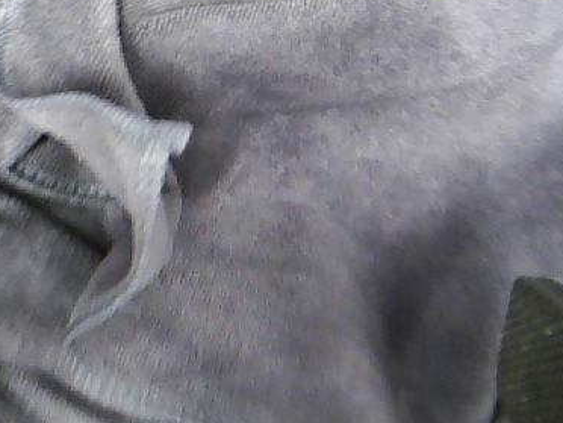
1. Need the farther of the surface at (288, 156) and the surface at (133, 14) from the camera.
the surface at (288, 156)
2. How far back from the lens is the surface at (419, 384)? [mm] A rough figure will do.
approx. 237 mm
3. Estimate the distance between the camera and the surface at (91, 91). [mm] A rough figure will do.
approx. 207 mm
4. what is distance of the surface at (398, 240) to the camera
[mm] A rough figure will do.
approx. 251 mm
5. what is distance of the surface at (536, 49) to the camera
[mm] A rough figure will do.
approx. 235 mm
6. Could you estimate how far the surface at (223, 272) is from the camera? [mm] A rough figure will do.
approx. 248 mm
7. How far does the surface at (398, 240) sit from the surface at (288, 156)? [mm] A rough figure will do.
approx. 45 mm
